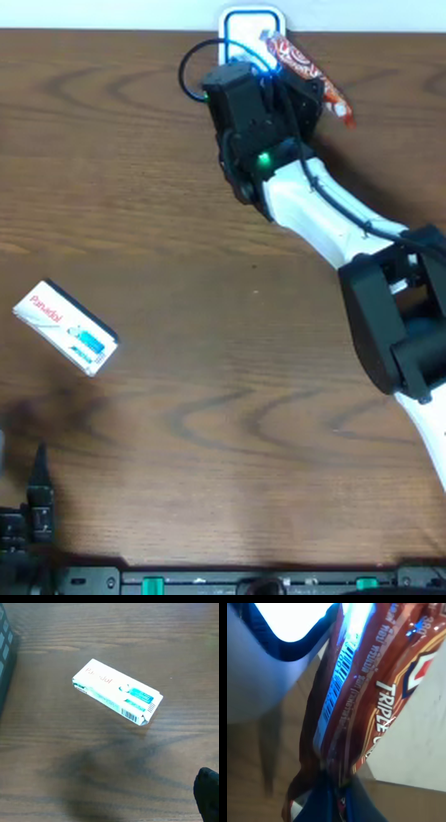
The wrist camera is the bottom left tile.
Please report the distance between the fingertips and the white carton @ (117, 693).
22.1 centimeters
